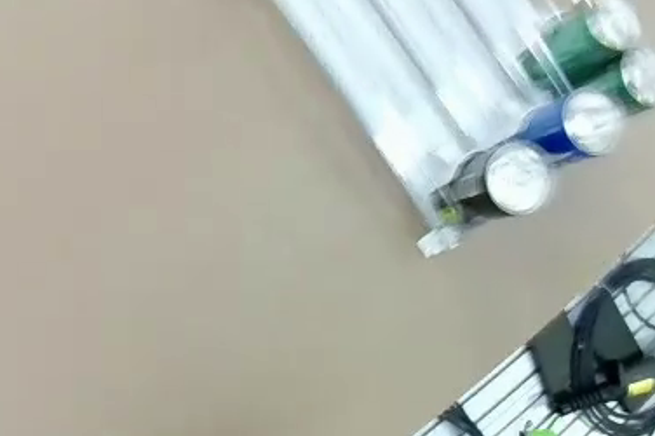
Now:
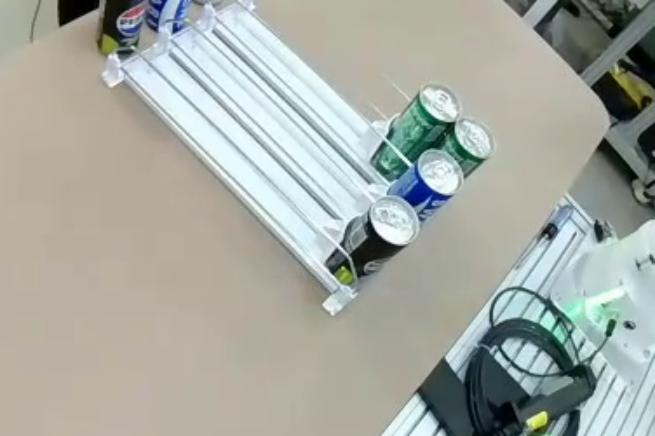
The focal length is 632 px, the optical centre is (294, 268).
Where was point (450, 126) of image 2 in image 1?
[617, 55]
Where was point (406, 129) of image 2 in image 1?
[567, 40]
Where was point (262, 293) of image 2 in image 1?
[350, 219]
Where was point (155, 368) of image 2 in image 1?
[209, 299]
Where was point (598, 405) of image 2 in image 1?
out of view
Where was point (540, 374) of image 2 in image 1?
out of view
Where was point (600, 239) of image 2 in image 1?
out of view
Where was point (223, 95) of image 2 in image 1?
out of view
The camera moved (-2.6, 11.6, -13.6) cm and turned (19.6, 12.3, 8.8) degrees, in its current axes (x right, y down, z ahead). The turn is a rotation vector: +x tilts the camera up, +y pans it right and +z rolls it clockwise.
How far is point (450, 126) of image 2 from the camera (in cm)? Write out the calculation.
Match in image 1: (617, 55)
Lens distortion: too large to triangulate
Estimated depth: about 65.7 cm
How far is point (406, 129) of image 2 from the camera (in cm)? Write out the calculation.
Match in image 1: (567, 40)
Lens distortion: too large to triangulate
Estimated depth: about 68.2 cm
